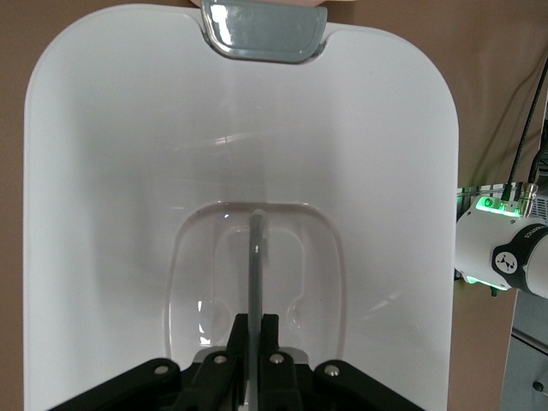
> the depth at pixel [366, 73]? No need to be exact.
190 mm
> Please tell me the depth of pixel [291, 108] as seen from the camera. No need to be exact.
192 mm
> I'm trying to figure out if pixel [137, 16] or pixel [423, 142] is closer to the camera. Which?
Pixel [137, 16]
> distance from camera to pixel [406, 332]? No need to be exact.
207 mm
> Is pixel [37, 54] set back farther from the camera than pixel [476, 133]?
No
